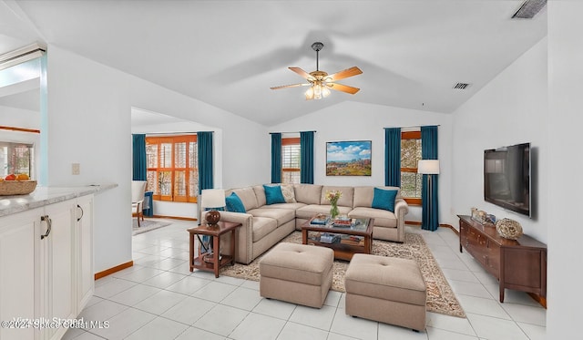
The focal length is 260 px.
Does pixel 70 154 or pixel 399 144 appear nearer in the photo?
pixel 70 154

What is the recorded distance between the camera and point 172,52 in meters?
2.94

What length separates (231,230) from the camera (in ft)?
11.4

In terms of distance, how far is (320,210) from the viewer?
521 centimetres

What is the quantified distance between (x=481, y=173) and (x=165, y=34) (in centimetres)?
462

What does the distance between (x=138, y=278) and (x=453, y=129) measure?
613 cm

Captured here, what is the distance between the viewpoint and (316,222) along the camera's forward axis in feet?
13.2

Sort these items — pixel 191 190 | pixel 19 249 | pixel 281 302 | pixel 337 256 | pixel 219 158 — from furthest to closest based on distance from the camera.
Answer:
1. pixel 191 190
2. pixel 219 158
3. pixel 337 256
4. pixel 281 302
5. pixel 19 249

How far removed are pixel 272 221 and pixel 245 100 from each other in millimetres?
2320

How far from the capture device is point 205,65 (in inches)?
131

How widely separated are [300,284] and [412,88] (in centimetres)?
366

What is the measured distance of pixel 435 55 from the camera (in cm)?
303

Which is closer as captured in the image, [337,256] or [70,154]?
[70,154]

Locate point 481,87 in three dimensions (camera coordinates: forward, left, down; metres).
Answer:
(3.93, -2.86, -1.25)

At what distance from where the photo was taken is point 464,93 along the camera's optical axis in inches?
167

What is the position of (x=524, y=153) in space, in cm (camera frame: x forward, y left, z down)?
(276, -246, -17)

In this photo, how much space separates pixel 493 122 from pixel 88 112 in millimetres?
5155

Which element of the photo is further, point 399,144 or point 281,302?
point 399,144

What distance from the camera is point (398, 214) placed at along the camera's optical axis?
15.0ft

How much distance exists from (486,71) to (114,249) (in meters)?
5.22

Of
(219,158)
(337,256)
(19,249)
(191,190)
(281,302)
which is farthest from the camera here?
(191,190)

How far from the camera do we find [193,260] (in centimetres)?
336

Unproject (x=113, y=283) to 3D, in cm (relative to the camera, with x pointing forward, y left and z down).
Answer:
(296, 202, 129)
